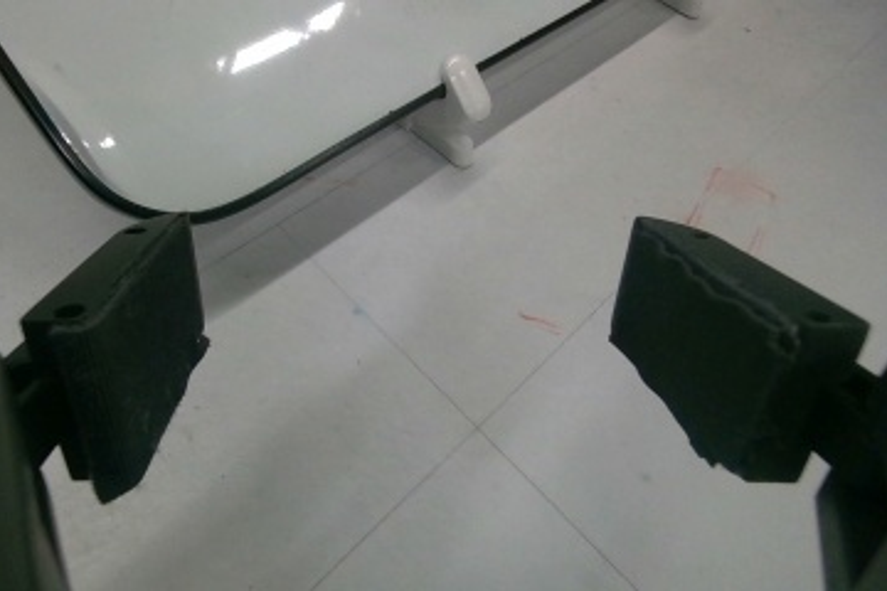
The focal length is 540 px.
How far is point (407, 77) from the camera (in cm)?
17.0
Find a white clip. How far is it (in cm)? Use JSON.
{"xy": [439, 119], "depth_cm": 19.0}
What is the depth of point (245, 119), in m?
0.145
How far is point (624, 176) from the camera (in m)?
0.208
